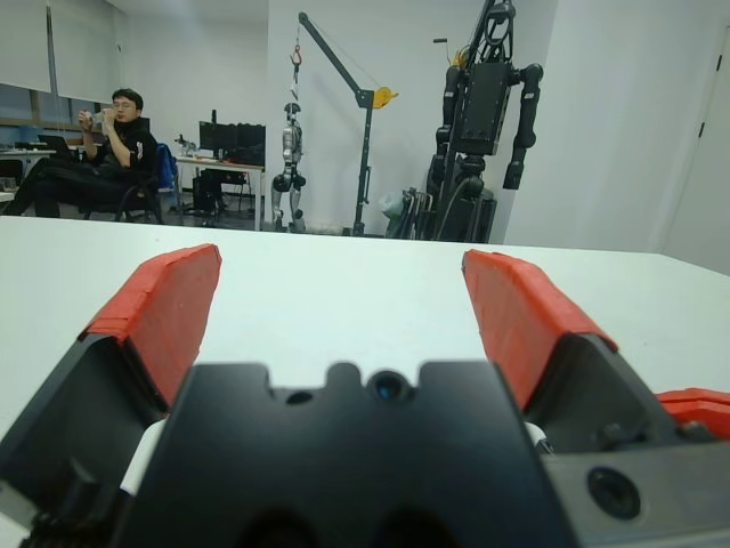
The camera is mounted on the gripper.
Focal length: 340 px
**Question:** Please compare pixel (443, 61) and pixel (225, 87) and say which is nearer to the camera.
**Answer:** Pixel (443, 61) is the nearer one.

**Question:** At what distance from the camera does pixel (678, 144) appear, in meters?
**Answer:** Its depth is about 2.45 meters.

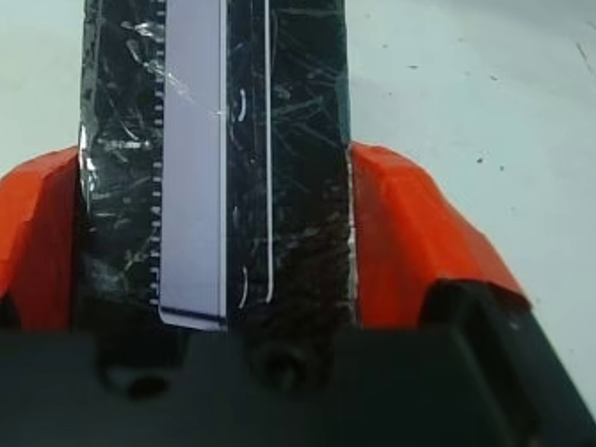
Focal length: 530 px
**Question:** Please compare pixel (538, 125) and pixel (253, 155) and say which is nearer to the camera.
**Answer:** Pixel (253, 155) is the nearer one.

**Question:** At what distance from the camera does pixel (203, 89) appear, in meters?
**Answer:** Its depth is about 0.12 meters.

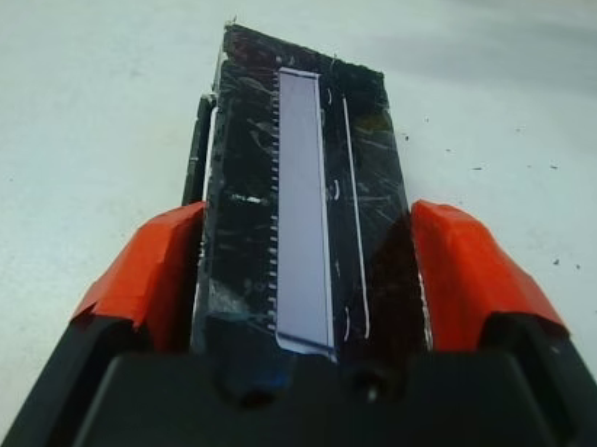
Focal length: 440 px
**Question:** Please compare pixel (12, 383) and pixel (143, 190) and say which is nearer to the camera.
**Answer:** Pixel (12, 383) is the nearer one.

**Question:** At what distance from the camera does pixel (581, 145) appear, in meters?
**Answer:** Its depth is about 0.21 meters.

